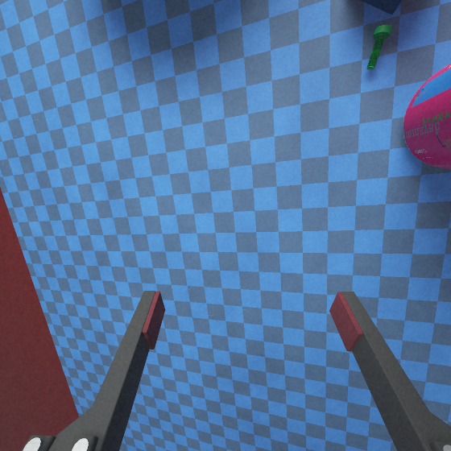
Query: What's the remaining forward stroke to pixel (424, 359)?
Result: 1.3 centimetres.
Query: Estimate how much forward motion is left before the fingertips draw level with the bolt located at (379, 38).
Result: 10.7 centimetres.
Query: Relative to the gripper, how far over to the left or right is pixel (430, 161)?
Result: Right: 12.2 centimetres.
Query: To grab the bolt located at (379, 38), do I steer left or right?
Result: Right.
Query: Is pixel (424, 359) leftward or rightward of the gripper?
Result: Right.
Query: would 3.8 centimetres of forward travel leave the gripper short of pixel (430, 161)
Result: Yes.
